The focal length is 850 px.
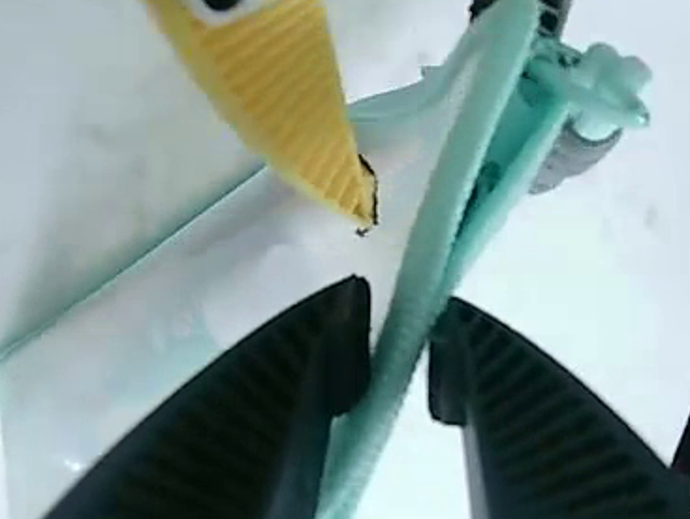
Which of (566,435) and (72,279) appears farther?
(72,279)

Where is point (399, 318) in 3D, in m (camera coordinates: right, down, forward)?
(0.009, 0.010, 0.138)

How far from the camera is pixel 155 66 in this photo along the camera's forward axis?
10.15 inches

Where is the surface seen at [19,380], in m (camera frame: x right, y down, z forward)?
(-0.101, 0.038, 0.281)

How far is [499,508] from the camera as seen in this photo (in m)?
0.09

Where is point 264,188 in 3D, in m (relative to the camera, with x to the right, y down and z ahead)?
(-0.027, -0.024, 0.290)

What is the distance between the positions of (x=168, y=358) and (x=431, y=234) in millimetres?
180

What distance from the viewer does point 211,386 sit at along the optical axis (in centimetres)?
11.4

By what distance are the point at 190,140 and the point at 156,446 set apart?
181 mm

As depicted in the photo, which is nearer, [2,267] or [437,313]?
[437,313]

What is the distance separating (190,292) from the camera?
29.3 cm

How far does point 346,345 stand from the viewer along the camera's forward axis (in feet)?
0.43

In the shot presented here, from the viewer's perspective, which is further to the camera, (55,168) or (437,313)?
(55,168)

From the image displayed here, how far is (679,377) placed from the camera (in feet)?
1.40

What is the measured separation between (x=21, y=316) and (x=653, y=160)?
0.26m

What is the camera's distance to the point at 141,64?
0.26m

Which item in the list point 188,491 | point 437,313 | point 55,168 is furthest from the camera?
point 55,168

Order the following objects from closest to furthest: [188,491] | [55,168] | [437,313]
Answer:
[188,491]
[437,313]
[55,168]

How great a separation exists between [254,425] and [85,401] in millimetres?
203

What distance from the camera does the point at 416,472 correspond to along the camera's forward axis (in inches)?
15.09

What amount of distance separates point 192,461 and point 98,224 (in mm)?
183

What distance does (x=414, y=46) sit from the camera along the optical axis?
0.30 meters

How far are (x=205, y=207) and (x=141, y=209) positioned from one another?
0.02 meters
